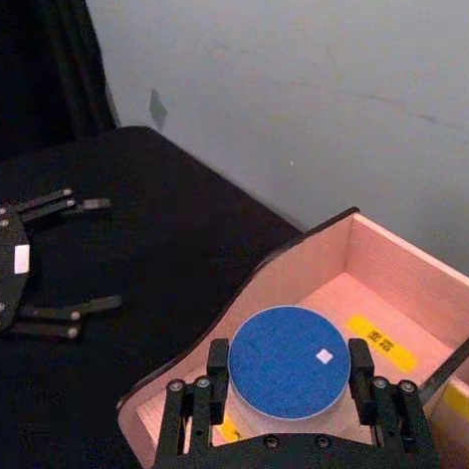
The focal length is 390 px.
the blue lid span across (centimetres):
5
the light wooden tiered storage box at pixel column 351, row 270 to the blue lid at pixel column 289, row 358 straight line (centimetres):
16
